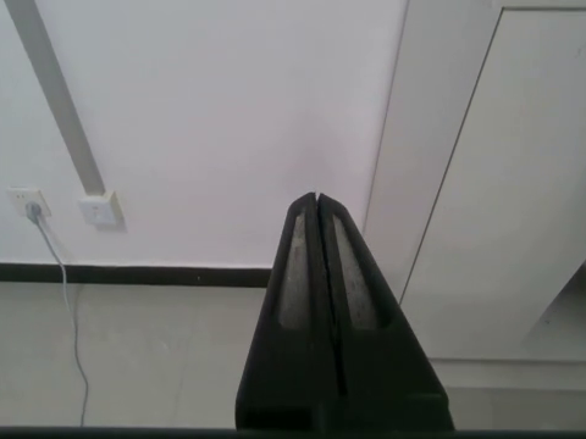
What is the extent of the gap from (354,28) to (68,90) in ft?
1.642

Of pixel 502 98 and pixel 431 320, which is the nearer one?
pixel 502 98

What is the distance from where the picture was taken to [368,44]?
25.86 inches

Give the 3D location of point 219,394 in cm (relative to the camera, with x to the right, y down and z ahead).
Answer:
(-16.2, 38.2, 85.9)

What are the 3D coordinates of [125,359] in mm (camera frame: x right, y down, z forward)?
(-385, 320, 899)

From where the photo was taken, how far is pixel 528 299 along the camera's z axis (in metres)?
0.664

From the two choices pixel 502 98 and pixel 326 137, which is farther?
pixel 326 137

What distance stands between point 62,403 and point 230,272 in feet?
1.492

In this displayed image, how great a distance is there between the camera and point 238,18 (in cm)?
62.8

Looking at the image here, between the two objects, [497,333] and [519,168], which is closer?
[519,168]

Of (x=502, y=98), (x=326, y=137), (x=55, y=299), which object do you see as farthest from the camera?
(x=55, y=299)

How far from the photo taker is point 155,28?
63.3cm

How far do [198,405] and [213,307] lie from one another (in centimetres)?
23.2

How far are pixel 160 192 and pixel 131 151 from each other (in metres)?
0.106

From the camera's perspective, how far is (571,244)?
57.2cm

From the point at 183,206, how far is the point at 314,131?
1.084 ft

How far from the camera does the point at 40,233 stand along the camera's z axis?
0.902m

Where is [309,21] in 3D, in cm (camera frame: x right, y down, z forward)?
(2.5, -31.4, 63.5)

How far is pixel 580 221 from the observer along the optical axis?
54.0 cm

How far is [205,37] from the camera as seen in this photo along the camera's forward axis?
2.111 ft

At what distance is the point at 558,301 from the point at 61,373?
111.2 centimetres

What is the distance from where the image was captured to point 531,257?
58.8 cm

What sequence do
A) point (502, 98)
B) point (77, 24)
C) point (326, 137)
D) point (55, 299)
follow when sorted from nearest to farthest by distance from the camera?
point (502, 98) < point (77, 24) < point (326, 137) < point (55, 299)
